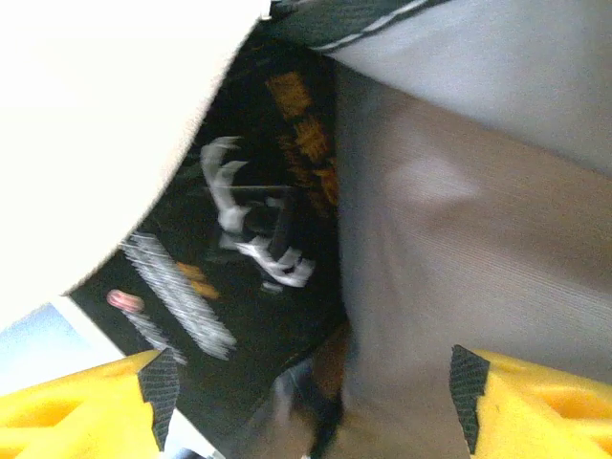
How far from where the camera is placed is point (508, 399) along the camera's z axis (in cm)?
6.8

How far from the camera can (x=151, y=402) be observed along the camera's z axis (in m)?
0.08

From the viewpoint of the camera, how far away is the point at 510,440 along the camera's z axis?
0.07 metres

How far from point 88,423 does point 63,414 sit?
0.02 m

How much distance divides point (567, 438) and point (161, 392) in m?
0.08

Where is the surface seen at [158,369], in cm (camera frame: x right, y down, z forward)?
(-3.4, 3.2, 8.5)

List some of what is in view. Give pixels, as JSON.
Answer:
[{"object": "dark book", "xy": [248, 239]}]

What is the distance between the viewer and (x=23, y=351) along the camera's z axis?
0.16m

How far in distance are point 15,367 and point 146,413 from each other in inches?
4.65

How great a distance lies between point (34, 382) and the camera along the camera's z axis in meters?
0.16

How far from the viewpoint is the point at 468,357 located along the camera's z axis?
8.5 centimetres

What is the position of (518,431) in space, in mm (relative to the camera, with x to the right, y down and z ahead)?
(37, 36, 65)

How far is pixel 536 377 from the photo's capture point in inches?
2.88

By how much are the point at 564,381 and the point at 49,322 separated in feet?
0.61

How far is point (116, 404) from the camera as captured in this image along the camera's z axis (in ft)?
0.22
